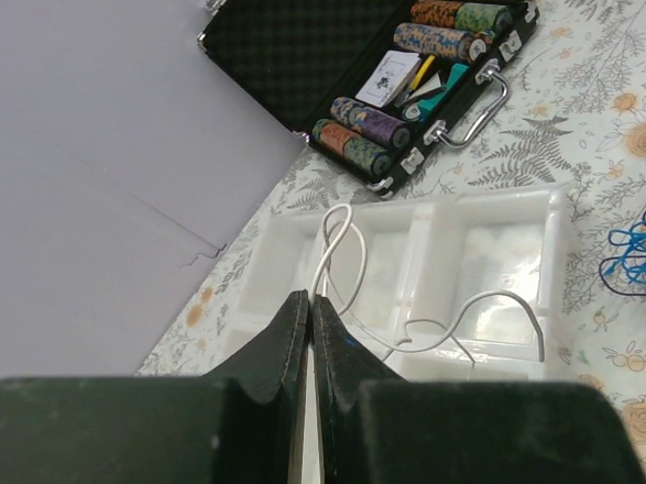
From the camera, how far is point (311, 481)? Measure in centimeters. Roughly 43.7 cm from the viewpoint.
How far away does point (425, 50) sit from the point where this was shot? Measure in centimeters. Looks like 61.2 cm.
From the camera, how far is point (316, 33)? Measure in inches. Point (316, 33) sits about 25.8 in away.
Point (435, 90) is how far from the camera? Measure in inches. Looks like 22.4 in.
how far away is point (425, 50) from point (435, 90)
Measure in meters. It comes to 0.085 m.
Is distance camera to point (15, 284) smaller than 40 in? Yes.
